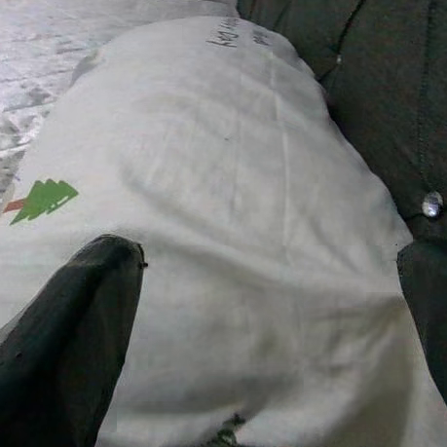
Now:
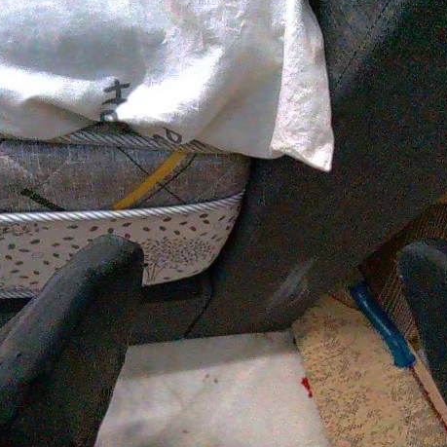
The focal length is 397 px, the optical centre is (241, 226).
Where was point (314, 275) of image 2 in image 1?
out of view
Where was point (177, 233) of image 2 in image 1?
out of view
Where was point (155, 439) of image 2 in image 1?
out of view
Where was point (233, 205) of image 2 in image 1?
out of view
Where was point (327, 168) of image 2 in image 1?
out of view
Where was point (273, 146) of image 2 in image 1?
out of view
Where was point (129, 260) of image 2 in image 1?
on the gripper
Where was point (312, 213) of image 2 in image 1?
out of view
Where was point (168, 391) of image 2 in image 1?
out of view
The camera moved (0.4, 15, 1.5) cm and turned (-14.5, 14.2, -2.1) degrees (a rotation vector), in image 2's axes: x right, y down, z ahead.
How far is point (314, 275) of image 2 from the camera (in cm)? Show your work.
Same point in image 1: out of view, so can't triangulate
Estimated depth ≈ 55.1 cm
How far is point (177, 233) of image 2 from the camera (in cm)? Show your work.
Same point in image 1: out of view, so can't triangulate
Estimated depth ≈ 39.8 cm
